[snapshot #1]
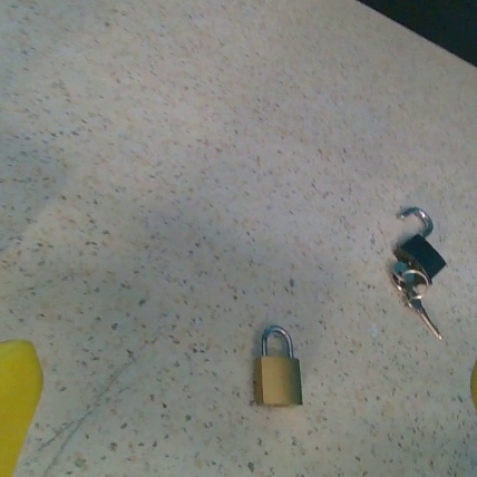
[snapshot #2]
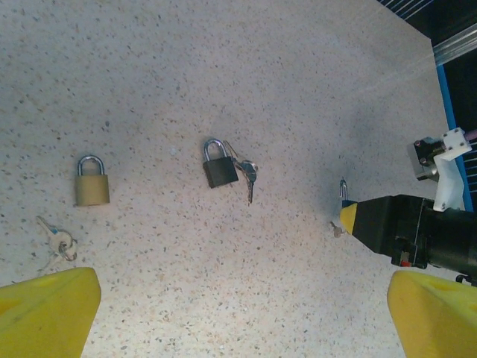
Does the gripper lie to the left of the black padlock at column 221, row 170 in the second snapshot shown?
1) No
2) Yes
1)

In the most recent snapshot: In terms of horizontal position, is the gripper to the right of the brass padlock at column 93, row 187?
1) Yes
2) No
1)

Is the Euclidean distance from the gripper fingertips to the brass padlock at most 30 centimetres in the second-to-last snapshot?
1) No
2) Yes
2)

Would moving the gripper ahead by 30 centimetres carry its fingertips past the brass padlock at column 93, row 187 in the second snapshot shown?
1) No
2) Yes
2)

